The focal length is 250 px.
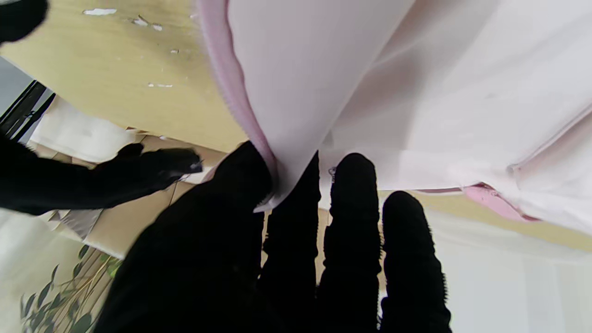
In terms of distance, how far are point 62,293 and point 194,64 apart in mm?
556

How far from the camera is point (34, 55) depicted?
542 millimetres

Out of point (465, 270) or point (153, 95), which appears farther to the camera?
point (153, 95)

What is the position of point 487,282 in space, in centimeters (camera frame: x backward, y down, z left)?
(-39.7, 17.8, -32.0)

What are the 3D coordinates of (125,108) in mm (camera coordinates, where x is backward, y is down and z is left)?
(-651, -162, 418)

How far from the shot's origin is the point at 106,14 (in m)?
0.332

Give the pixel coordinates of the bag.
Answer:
(259, 138)

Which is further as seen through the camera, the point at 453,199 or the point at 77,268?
the point at 77,268

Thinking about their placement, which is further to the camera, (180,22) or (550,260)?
(550,260)

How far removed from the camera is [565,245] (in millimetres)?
403

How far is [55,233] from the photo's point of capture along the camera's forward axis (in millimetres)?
644

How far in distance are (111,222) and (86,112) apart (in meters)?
0.445

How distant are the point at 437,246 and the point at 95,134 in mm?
1067

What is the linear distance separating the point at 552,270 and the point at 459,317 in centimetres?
17.1

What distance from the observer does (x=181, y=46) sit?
34.6cm

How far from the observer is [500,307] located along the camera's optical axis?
0.378m

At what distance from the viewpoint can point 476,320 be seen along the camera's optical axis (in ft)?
1.235

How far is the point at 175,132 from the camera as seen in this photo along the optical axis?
2.216 feet
